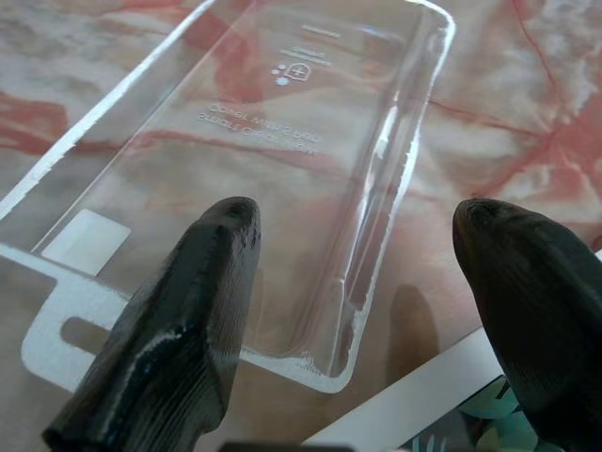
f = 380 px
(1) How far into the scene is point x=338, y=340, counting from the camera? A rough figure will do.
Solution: 4 inches
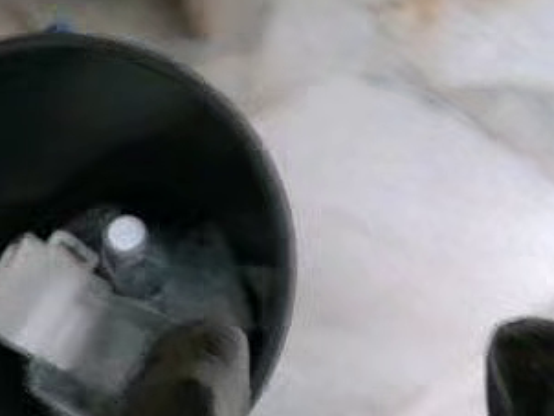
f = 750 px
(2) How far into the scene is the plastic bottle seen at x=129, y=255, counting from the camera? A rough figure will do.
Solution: 23 inches
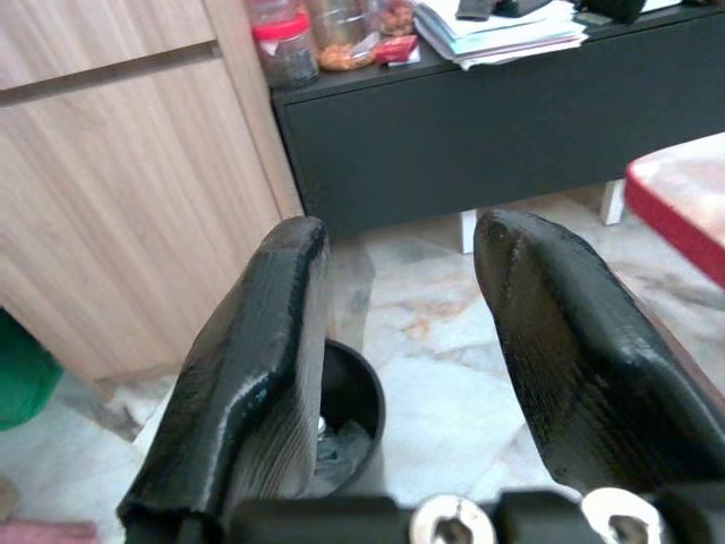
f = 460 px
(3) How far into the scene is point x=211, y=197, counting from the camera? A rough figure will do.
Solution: 30 inches
